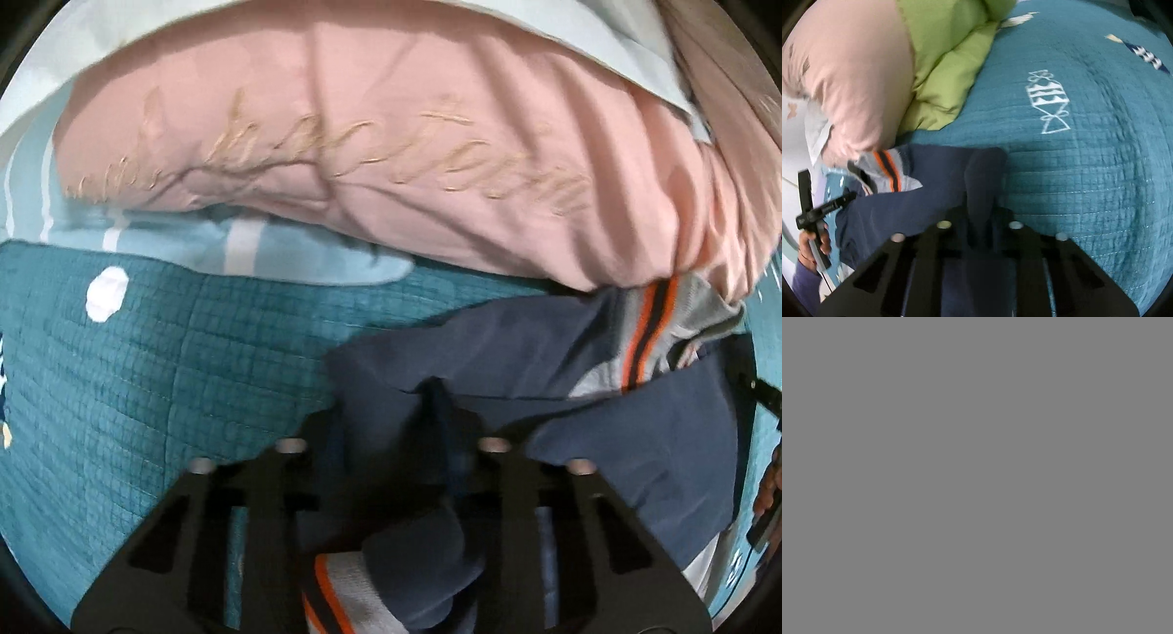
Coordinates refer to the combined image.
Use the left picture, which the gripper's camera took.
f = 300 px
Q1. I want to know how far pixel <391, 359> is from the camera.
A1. I'd say 11.7 centimetres.

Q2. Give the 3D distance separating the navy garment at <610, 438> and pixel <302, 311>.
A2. Somewhere around 16.7 centimetres.

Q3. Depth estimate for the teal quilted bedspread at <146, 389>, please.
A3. Estimated at 10.6 centimetres.

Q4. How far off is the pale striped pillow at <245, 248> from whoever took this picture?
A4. Close to 13.2 centimetres.

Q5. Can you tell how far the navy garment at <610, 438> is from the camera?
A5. Roughly 11.4 centimetres from the viewpoint.

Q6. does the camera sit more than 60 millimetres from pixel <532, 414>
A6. yes

